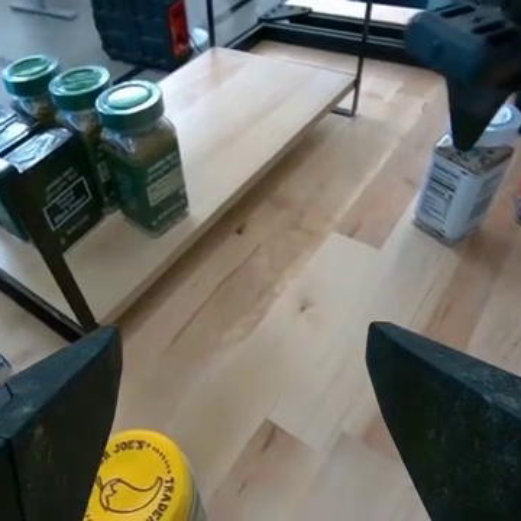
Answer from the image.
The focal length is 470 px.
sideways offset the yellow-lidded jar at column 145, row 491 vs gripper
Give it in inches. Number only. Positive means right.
-1.2
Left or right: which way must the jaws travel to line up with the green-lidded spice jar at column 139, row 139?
left
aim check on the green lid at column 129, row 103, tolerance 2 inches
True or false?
false
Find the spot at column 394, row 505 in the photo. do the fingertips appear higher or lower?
higher
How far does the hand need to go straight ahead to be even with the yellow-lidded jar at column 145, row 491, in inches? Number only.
1.8
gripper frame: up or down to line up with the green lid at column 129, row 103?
up
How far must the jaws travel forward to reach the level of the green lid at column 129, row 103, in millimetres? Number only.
227
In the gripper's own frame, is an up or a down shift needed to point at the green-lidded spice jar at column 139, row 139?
up
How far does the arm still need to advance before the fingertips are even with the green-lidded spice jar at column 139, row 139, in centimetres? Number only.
22.9
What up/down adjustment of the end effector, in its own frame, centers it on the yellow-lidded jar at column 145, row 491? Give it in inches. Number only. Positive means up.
-3.6
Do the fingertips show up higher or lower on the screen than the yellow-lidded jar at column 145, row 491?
higher
